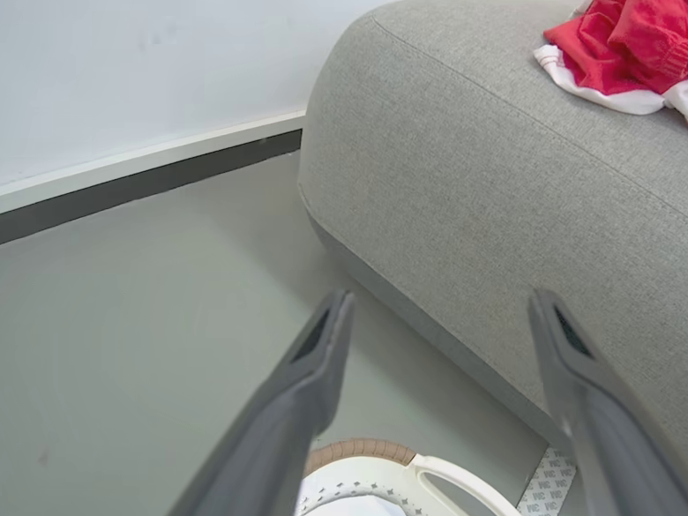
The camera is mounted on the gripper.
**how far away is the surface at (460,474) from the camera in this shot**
about 26.9 cm

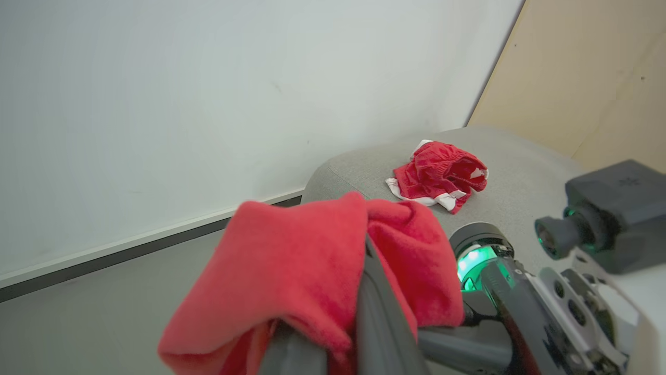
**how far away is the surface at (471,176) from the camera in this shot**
about 49.1 cm

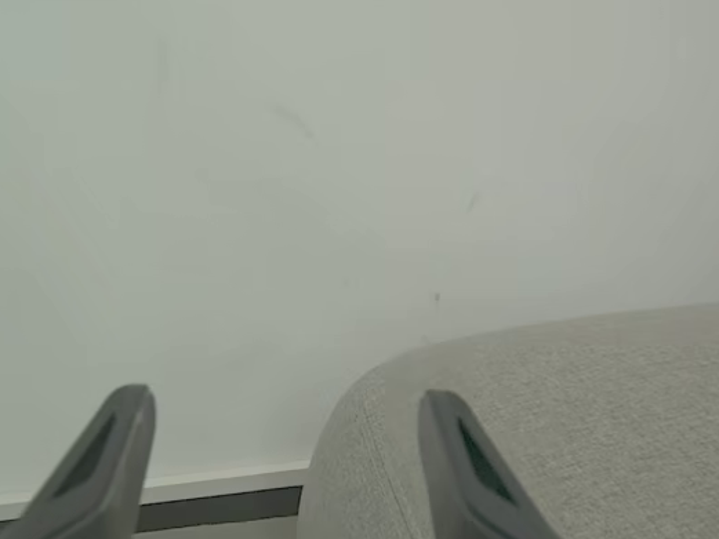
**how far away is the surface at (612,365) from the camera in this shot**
about 35.0 cm

